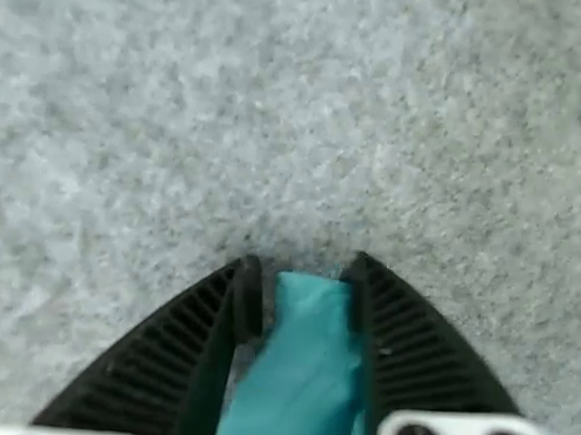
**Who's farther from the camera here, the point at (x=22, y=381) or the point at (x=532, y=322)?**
The point at (x=532, y=322).

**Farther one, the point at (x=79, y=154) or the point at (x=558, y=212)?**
The point at (x=558, y=212).

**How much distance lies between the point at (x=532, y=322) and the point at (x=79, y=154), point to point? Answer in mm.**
~116 millimetres.

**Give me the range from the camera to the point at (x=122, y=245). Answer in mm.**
~112 millimetres.

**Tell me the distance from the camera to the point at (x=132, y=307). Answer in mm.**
~117 millimetres.

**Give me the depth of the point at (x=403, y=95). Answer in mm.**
~111 millimetres.

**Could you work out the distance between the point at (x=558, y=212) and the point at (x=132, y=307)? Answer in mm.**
~101 millimetres.

